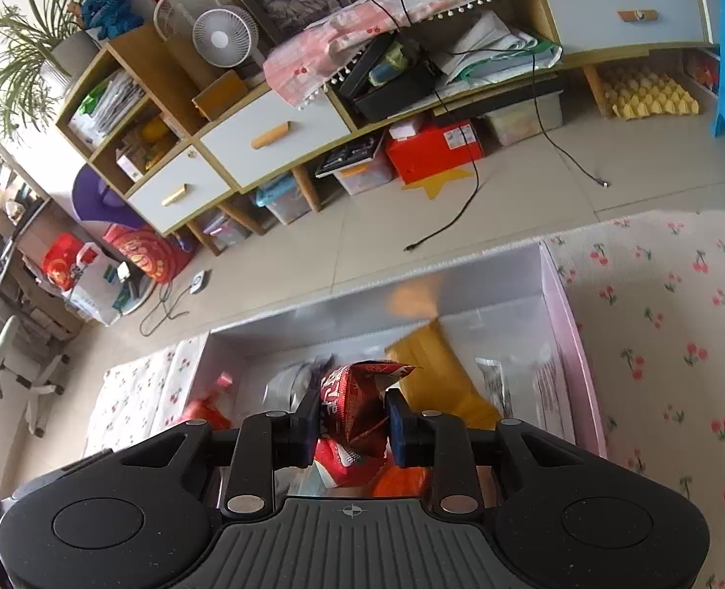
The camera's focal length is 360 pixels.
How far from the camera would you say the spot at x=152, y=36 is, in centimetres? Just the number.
72.1
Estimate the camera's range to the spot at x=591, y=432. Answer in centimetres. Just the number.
12.1
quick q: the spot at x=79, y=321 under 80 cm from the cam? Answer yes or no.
no
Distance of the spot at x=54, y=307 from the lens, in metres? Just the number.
1.734
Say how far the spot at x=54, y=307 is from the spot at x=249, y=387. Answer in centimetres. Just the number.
239.8
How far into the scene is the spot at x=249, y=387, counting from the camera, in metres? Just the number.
0.278
